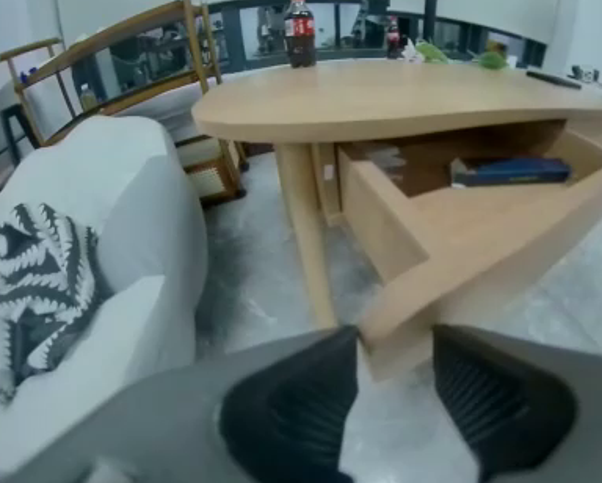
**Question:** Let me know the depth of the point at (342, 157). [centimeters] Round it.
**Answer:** 19

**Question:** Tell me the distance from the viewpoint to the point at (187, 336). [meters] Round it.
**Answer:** 0.44

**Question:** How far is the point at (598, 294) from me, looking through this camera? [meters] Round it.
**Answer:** 0.31

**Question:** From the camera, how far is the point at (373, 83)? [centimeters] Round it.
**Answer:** 23

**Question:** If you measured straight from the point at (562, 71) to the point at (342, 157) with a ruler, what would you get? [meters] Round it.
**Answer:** 2.65

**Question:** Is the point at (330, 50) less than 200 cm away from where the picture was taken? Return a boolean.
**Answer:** True

